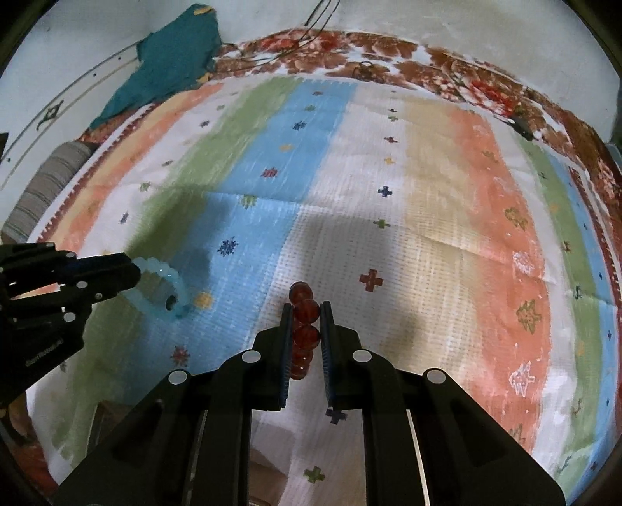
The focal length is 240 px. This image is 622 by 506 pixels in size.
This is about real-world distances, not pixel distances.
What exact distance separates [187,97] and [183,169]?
34.9 centimetres

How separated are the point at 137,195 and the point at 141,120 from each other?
0.375 m

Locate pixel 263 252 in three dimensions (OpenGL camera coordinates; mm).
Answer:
(-44, 2, -222)

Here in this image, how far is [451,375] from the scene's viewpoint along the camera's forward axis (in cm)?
15.5

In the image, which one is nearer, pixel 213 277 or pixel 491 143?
pixel 213 277

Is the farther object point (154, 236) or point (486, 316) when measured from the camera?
point (154, 236)

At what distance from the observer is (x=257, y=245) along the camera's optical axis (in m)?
0.227

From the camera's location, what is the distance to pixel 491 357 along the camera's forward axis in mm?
156

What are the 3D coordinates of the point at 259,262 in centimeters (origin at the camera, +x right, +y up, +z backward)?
(-4.7, -0.7, -21.8)

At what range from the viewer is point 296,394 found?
0.160m

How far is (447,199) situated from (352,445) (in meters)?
0.267

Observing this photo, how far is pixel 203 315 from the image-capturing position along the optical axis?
0.196 metres

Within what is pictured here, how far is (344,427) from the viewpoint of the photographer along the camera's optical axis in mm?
143

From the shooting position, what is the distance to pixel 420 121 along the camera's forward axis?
336 millimetres

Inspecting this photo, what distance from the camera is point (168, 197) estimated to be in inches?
10.73

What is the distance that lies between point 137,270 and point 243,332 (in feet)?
0.325

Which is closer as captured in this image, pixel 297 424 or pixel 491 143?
pixel 297 424
